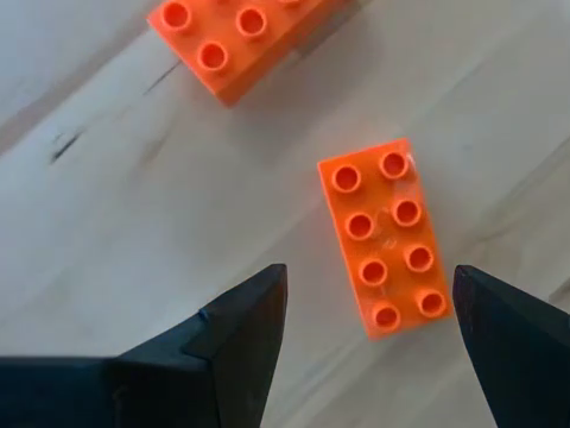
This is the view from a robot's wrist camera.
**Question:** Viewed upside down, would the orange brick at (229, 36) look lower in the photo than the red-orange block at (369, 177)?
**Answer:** yes

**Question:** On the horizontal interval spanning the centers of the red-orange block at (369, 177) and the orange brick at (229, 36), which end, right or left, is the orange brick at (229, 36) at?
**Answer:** left

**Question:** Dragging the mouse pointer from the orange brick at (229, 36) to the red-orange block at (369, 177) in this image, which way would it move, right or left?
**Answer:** right

